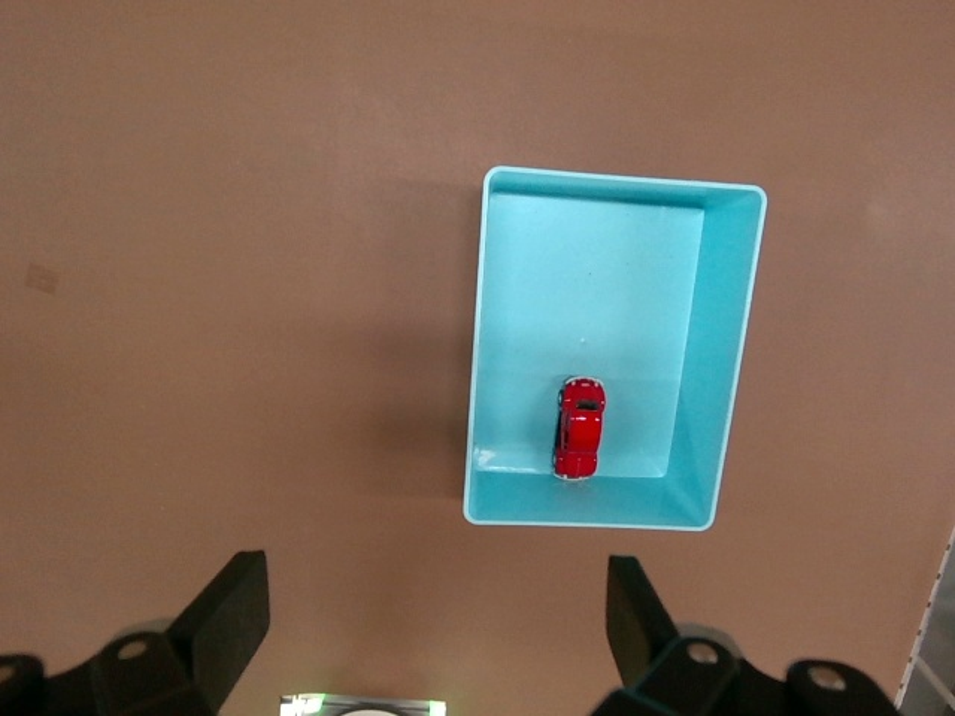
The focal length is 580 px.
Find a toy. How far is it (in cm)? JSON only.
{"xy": [582, 403], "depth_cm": 58.2}
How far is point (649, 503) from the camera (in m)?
0.587
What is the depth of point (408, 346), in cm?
59.9
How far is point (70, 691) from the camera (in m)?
0.102
